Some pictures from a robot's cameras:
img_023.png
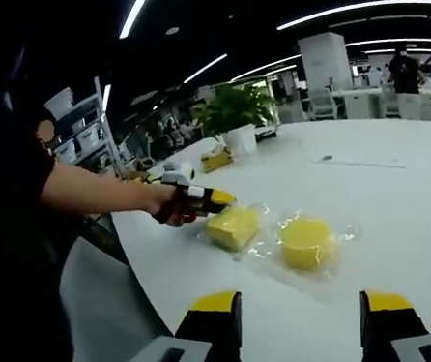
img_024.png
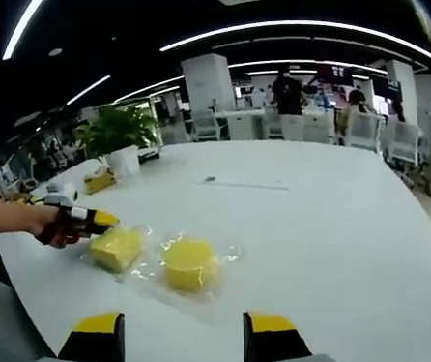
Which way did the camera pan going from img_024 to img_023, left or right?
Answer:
Left.
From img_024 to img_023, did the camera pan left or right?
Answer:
Left.
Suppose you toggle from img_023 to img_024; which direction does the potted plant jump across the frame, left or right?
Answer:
Left.
